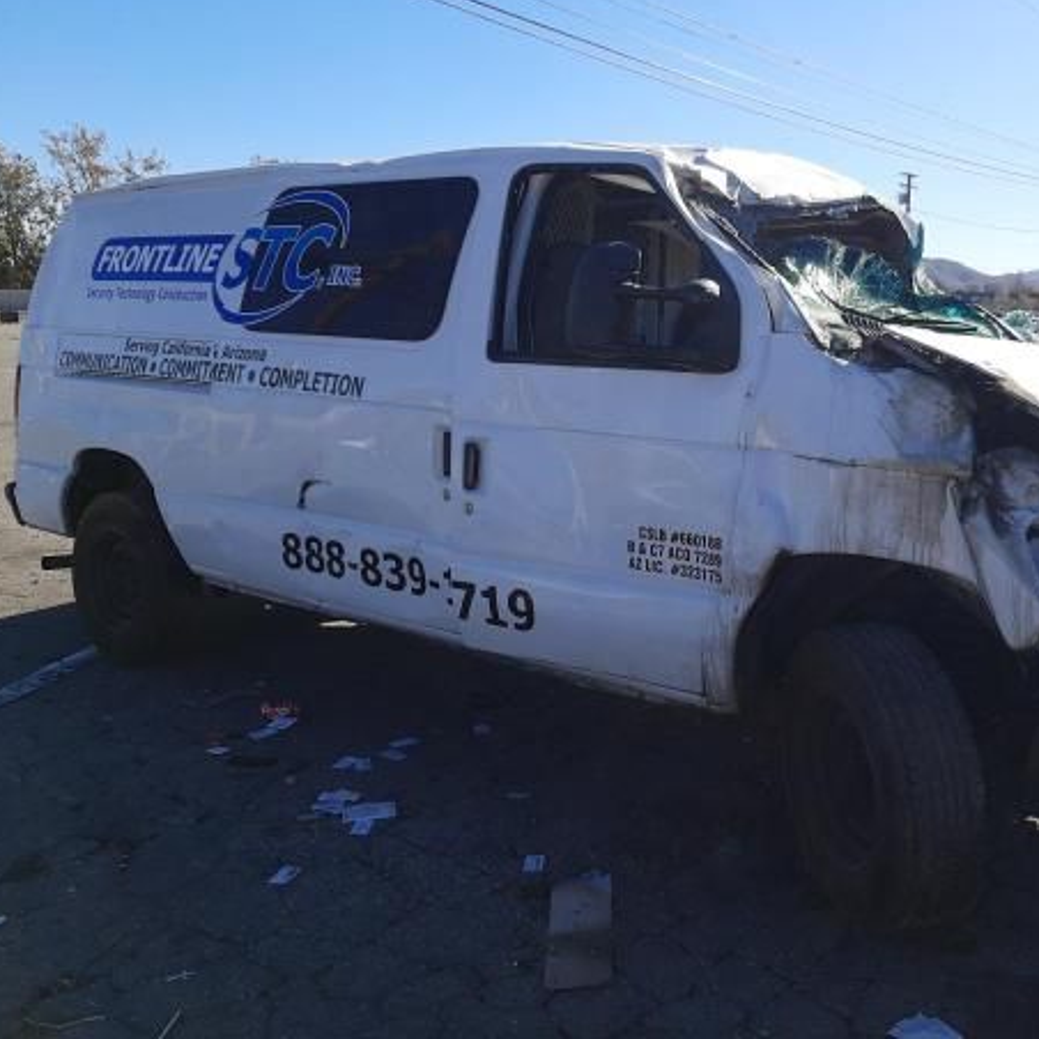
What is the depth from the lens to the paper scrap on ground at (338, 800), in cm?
422.7
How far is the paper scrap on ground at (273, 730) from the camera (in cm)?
495.9
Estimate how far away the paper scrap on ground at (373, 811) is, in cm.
413.7
